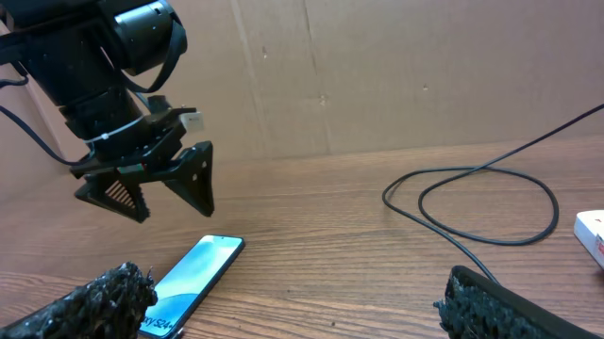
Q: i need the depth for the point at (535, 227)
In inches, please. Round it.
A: 13 in.
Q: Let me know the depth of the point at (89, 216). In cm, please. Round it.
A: 63 cm.
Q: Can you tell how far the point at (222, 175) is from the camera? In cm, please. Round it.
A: 67 cm.
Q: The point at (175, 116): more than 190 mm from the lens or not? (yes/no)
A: Yes.
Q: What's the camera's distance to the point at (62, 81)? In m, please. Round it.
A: 0.24 m.
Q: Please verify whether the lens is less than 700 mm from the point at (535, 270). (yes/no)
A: Yes.
